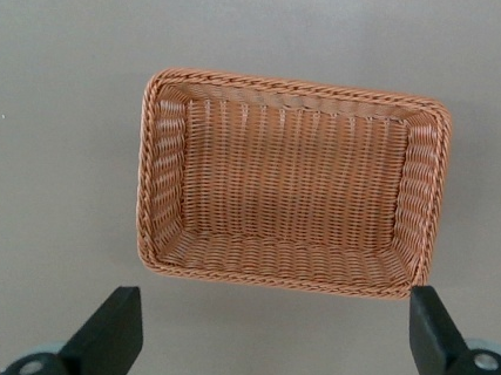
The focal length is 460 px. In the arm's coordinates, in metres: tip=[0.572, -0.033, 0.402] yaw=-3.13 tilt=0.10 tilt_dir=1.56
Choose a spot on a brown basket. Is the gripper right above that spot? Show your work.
Brown basket: at (279, 183)
Spot straight below the gripper: (297, 113)
Gap right in the picture ≈ -0.024 m
Gap up in the picture ≈ -0.090 m
Picture right, in the arm's axes = (cos(yaw), sin(yaw)) = (cos(-3.13), sin(-3.13)) = (-1.000, -0.012)
Picture up, in the arm's axes = (-sin(yaw), cos(yaw)) = (0.012, -1.000)
Move = gap right * picture right + gap up * picture up = -0.024 * (-1.000, -0.012) + (-0.090) * (0.012, -1.000) = (0.023, 0.090) m
New position = tip + move = (0.572, -0.033) + (0.023, 0.090) = (0.595, 0.057) m
Distance to move = sqrt(0.023^2 + 0.090^2) = 0.093 m
Lined up (within 0.02 m)? 0.093 >= 0.02, so no
